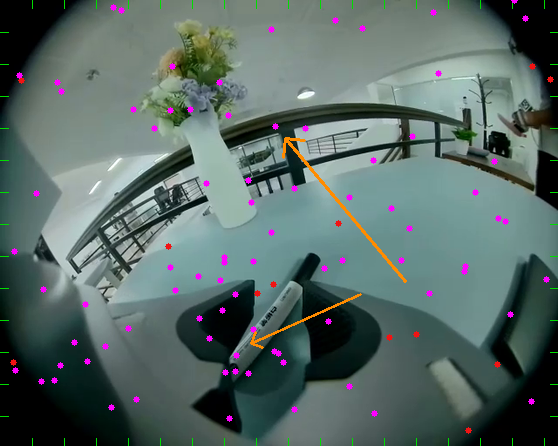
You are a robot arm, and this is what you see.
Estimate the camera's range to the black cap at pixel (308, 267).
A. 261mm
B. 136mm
B. 136mm
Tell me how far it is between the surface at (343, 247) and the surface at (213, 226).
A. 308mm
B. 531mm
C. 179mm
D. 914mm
A. 308mm
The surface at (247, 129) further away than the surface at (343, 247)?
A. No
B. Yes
B. Yes
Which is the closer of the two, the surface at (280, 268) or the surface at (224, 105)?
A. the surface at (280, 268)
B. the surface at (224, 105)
A. the surface at (280, 268)
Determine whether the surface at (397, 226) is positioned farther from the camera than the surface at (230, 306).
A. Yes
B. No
A. Yes
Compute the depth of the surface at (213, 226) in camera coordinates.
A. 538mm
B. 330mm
B. 330mm
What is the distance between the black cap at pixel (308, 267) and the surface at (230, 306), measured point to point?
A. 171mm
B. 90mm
B. 90mm
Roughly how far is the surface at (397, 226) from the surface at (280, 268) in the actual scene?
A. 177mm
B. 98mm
A. 177mm
